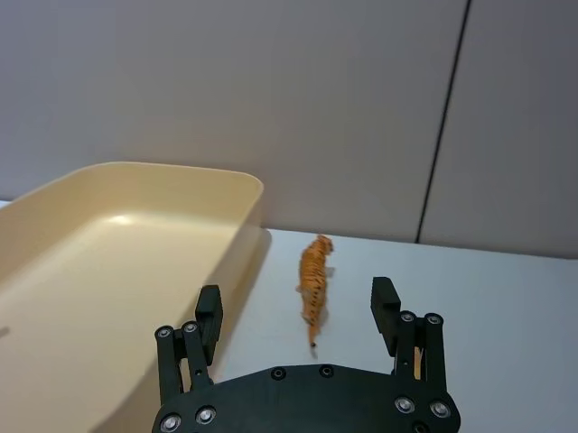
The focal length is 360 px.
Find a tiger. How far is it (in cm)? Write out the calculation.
Location: (313, 274)
Edge pixels: (297, 290), (325, 294)
Size in pixels = sqrt((325 - 297)**2 + (294 - 290)**2) = 28 px
Real size ~ 2.5 cm
Distance from the camera = focal length * real size / size in pixels = 360 * 2.5 / 28 = 32.1 cm
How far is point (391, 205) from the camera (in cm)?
44.9
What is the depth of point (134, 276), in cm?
39.6
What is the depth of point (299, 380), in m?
0.112
